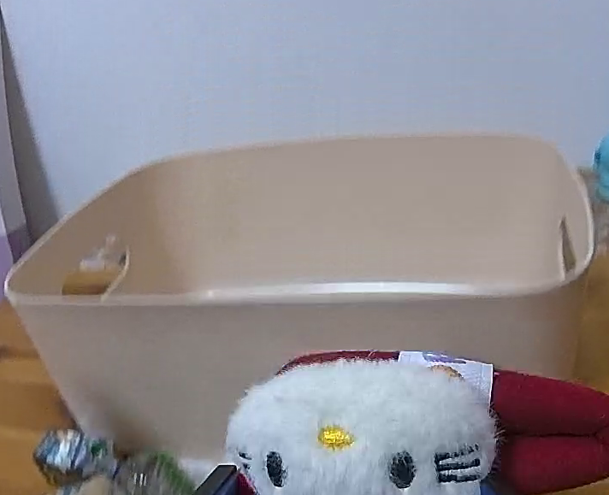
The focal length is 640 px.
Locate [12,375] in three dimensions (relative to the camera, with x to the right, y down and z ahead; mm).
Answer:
(-233, 94, 462)

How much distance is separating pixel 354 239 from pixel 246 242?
0.082 m

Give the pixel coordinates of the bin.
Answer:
(297, 281)

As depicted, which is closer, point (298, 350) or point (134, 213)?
point (298, 350)

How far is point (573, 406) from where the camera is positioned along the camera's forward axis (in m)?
0.139

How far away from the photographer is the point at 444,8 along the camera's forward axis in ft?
1.986

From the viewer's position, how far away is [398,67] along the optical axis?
25.39 inches

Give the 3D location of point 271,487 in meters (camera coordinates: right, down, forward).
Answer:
(-0.007, 0.050, 0.127)

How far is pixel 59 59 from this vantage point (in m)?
0.730

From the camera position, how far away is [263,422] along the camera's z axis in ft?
0.436

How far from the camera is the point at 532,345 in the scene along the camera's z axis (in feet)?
0.790

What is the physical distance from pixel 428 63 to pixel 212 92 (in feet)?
0.792

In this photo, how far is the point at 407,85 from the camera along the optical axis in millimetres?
653

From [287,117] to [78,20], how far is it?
11.23 inches

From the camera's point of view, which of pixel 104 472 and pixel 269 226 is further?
pixel 269 226

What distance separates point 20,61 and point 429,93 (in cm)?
50.9

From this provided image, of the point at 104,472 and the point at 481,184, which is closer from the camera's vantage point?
the point at 104,472

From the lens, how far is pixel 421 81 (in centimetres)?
64.7
